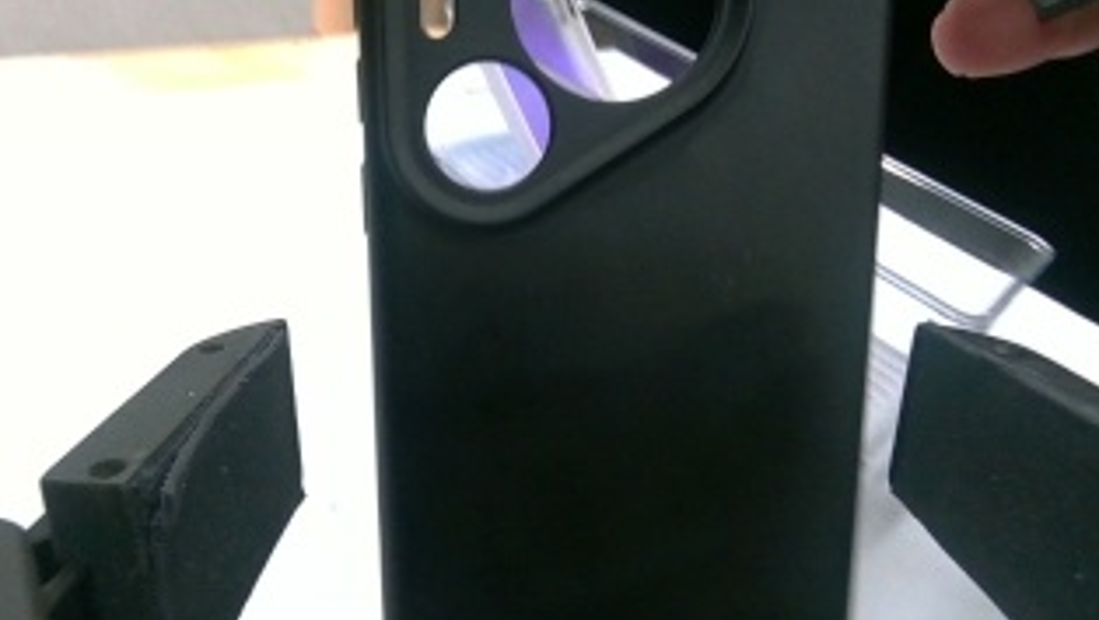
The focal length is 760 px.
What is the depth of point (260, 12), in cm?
147.5
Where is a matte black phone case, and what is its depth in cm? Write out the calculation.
Position in the image: (624, 302)
Edges: (376, 353), (862, 353)
Size in the image = 862 − 376 = 486 px
True size ≈ 7.3 cm
Distance from the camera = focal length × true size ÷ size in the image = 760 × 7.3 ÷ 486 = 11.4 cm
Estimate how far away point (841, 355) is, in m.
0.114
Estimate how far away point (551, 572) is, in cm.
11.6
